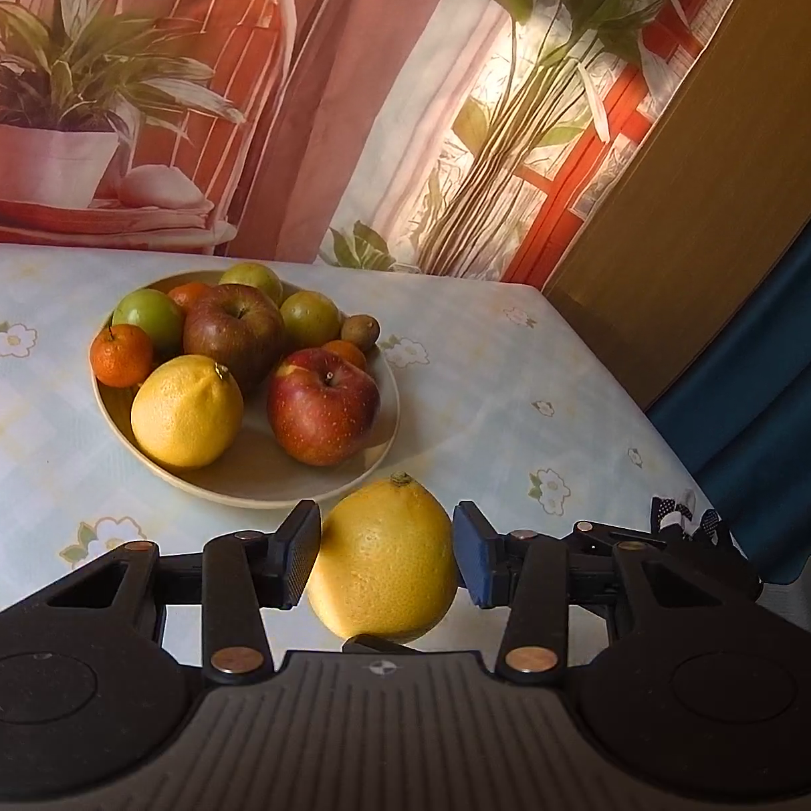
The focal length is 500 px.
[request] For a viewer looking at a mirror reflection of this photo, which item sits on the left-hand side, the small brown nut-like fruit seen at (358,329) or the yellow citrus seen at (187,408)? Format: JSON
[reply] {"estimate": "the small brown nut-like fruit"}
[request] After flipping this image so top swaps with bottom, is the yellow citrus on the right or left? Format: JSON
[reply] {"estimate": "left"}
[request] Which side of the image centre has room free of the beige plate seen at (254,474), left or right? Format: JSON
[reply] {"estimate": "right"}
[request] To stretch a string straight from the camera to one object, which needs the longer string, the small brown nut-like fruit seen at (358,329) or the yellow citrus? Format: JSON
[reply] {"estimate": "the small brown nut-like fruit"}
